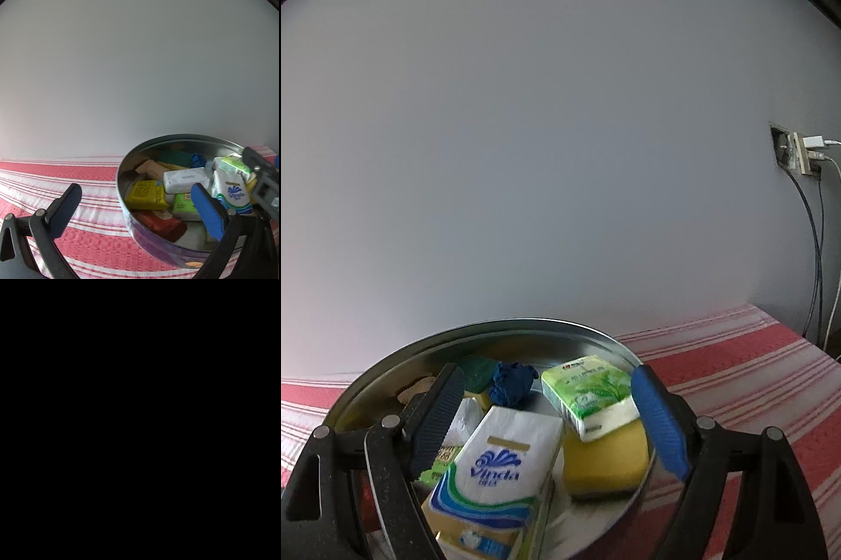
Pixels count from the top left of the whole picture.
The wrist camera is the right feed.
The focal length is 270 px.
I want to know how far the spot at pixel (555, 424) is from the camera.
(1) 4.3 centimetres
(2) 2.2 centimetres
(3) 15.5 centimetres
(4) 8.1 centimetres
(3)
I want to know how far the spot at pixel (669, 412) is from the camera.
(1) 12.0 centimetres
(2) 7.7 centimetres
(2)
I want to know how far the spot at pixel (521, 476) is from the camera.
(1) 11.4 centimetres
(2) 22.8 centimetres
(1)
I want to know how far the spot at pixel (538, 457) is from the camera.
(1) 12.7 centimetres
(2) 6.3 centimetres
(1)
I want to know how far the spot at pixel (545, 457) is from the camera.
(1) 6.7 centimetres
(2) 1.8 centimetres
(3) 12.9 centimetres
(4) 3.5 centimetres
(3)
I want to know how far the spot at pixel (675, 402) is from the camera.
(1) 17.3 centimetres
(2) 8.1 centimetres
(2)
